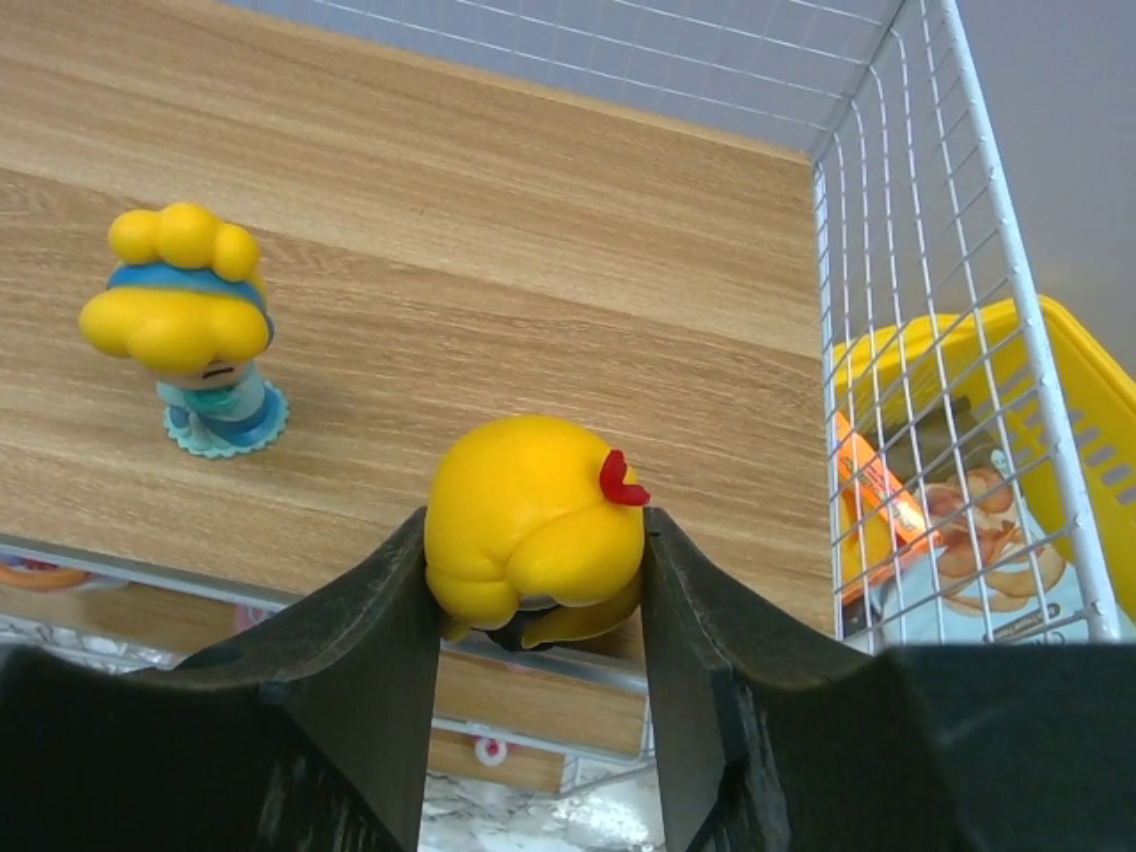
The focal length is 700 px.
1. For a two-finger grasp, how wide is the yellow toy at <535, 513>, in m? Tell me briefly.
To fit around the yellow toy at <535, 513>, the fingers should spread 0.037 m.
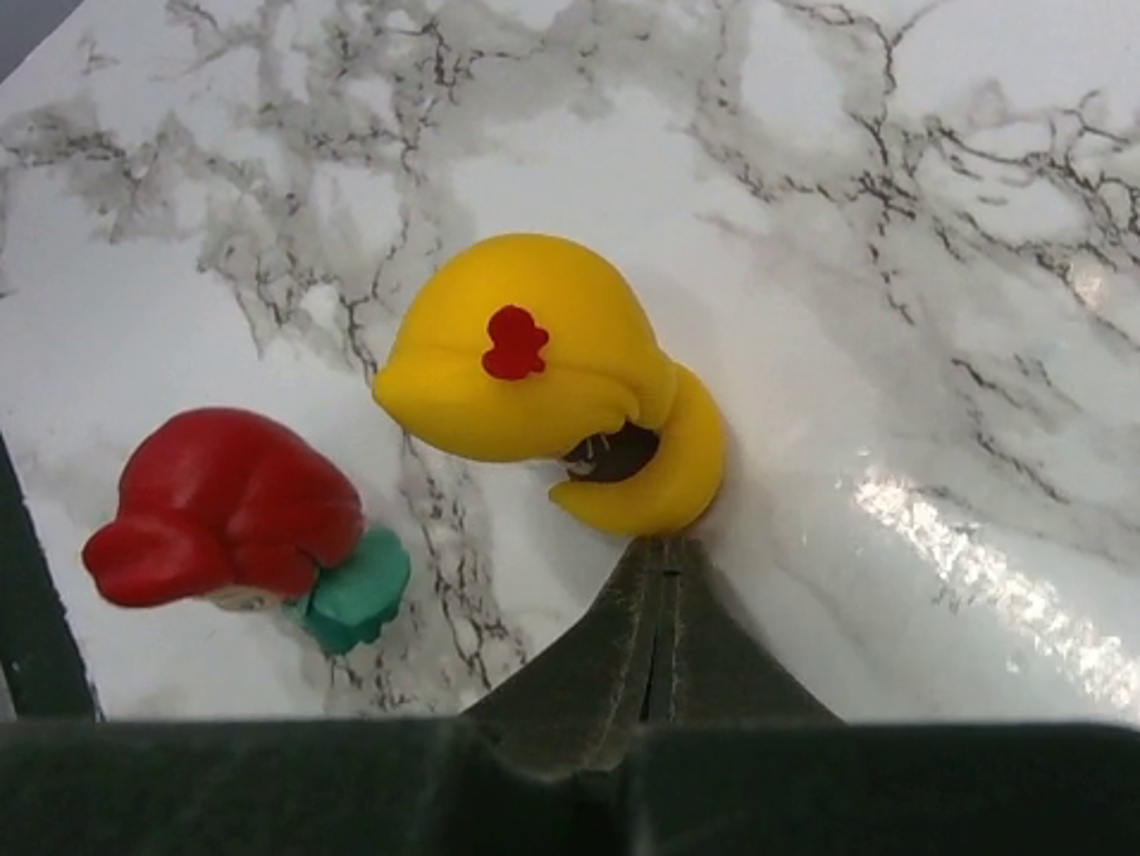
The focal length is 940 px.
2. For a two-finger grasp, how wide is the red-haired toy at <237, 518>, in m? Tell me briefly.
To fit around the red-haired toy at <237, 518>, the fingers should spread 0.030 m.
